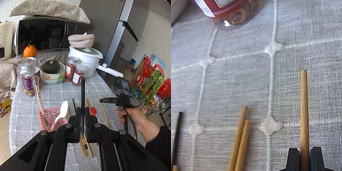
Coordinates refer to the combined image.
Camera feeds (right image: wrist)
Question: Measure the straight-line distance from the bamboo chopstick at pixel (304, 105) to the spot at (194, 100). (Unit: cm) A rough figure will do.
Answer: From the bamboo chopstick at pixel (304, 105) to the spot at (194, 100) it is 11cm.

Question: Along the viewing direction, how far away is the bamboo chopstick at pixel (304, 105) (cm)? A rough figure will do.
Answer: The z-distance from the camera to the bamboo chopstick at pixel (304, 105) is 14cm.

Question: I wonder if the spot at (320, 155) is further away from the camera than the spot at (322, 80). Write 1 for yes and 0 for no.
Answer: 0

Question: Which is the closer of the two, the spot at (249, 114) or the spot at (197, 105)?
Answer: Between the spot at (249, 114) and the spot at (197, 105), the one closer to the camera is the spot at (249, 114).

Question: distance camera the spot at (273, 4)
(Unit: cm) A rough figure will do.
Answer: Looking through the camera, the spot at (273, 4) is about 22cm away.

